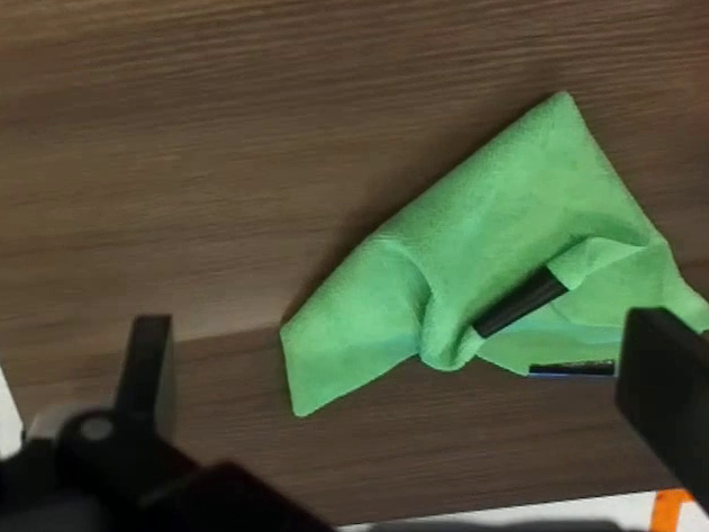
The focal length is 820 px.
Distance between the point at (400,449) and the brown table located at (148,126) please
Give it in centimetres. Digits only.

27.5

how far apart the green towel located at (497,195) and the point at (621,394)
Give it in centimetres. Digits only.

29.0

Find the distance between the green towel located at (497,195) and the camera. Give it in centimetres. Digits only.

45.1

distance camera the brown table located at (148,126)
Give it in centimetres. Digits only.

44.3

